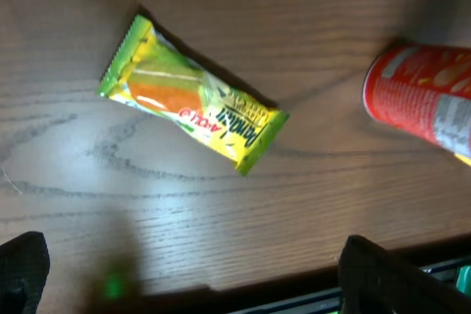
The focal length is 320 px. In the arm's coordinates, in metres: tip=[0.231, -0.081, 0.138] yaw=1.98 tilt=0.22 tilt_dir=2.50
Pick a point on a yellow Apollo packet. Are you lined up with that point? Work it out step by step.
Yellow Apollo packet: at (155, 79)
Where the gripper would land: (151, 114)
Error right in the picture ≈ 0.002 m
Error up in the picture ≈ 0.029 m
Picture right, in the arm's axes = (cos(yaw), sin(yaw)) = (cos(1.98), sin(1.98)) = (-0.398, 0.917)
Picture up, in the arm's axes = (-sin(yaw), cos(yaw)) = (-0.917, -0.398)
Move = error right × picture right + error up × picture up = 0.002 × (-0.398, 0.917) + 0.029 × (-0.917, -0.398) = (-0.027, -0.010) m
Goal = tip + move = (0.231, -0.081) + (-0.027, -0.010) = (0.204, -0.091) m
Length of the move = √((-0.027)² + (-0.010)²) = 0.029 m
Lined up (within 0.02 m)? 0.029 ≥ 0.02, so no
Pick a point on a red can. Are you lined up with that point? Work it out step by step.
Red can: at (432, 83)
Where the gripper would land: (151, 114)
Error right in the picture ≈ 0.172 m
Error up in the picture ≈ 0.029 m
Picture right, in the arm's axes = (cos(yaw), sin(yaw)) = (cos(1.98), sin(1.98)) = (-0.398, 0.917)
Picture up, in the arm's axes = (-sin(yaw), cos(yaw)) = (-0.917, -0.398)
Move = error right × picture right + error up × picture up = 0.172 × (-0.398, 0.917) + 0.029 × (-0.917, -0.398) = (-0.095, 0.146) m
Goal = tip + move = (0.231, -0.081) + (-0.095, 0.146) = (0.136, 0.065) m
Length of the move = √((-0.095)² + 0.146²) = 0.174 m
Lined up (within 0.02 m)? 0.174 ≥ 0.02, so no
